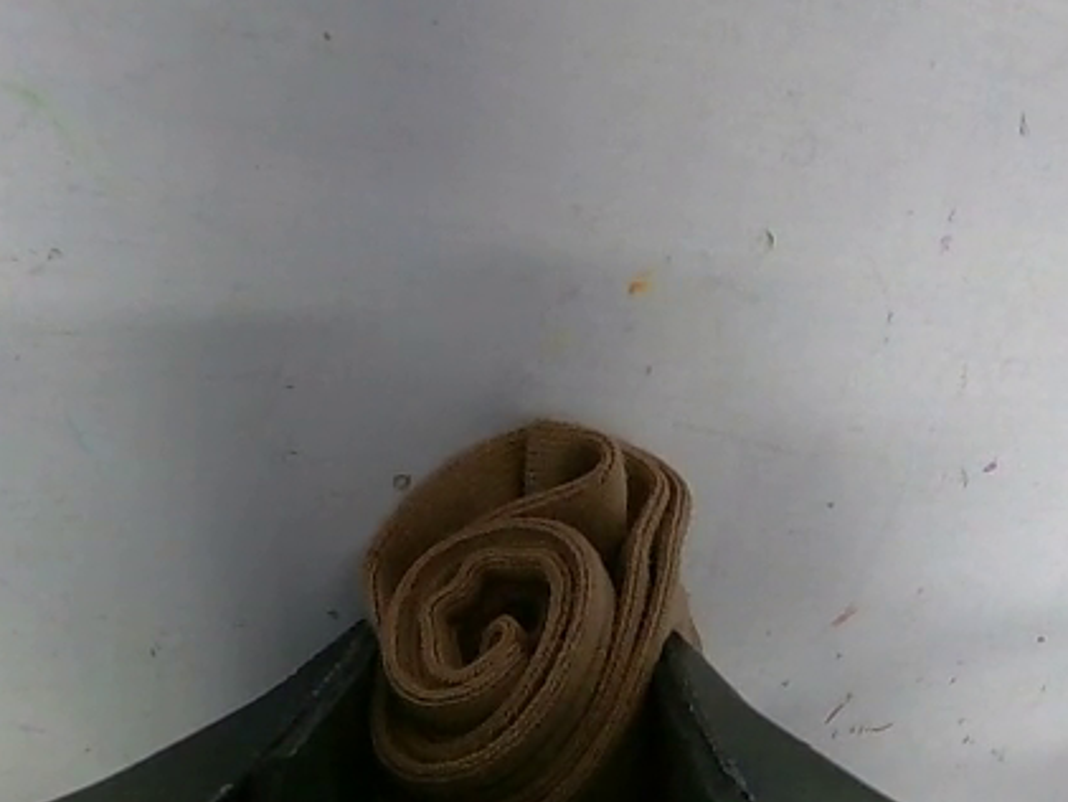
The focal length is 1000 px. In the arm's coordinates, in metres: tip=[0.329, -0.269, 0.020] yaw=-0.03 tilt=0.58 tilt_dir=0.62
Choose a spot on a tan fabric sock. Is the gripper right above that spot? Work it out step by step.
Tan fabric sock: pixel (523, 569)
Where the gripper would land: (517, 644)
Offset right in the image ≈ -0.003 m
Offset up in the image ≈ 0.019 m
Image right, in the arm's axes = (cos(yaw), sin(yaw)) = (cos(-0.03), sin(-0.03)) = (1.000, -0.030)
Image up, in the arm's axes = (-sin(yaw), cos(yaw)) = (0.030, 1.000)
Move = offset right * image right + offset up * image up = -0.003 * (1.000, -0.030) + 0.019 * (0.030, 1.000) = (-0.002, 0.019) m
Target = tip + move = (0.329, -0.269) + (-0.002, 0.019) = (0.327, -0.250) m
Length of the move = sqrt((-0.002)^2 + 0.019^2) = 0.019 m
Lined up (within 0.02 m)? 0.019 < 0.02, so yes
